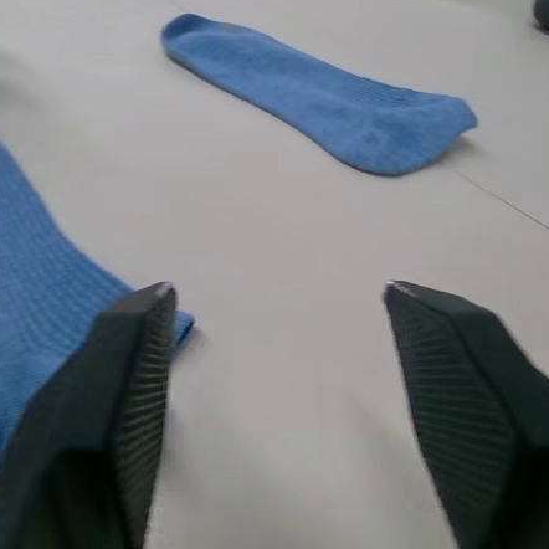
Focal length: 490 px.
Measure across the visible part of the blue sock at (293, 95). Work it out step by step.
Real size ≈ 19.2 cm
Edges: (167, 53), (449, 147)
Size in pixels = √((449 - 167)² + (147 - 53)²) = 297 px
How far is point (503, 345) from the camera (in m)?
0.069
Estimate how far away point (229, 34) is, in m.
0.333
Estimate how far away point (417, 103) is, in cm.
29.4
